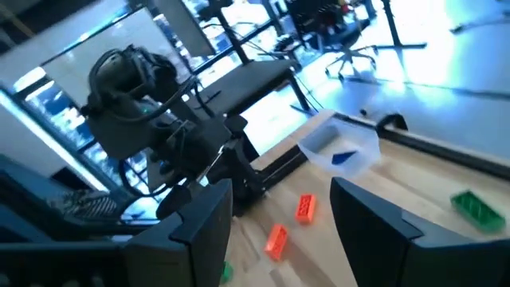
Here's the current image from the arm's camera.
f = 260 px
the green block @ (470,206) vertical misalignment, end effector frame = 174mm down
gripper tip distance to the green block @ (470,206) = 436mm
